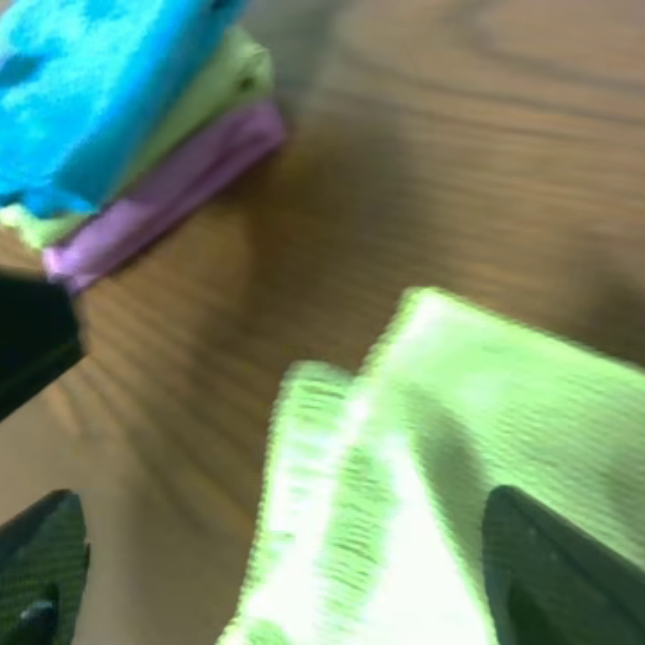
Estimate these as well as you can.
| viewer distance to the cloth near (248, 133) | 28 centimeters. |
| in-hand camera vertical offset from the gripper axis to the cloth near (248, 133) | Up by 4 centimeters. |
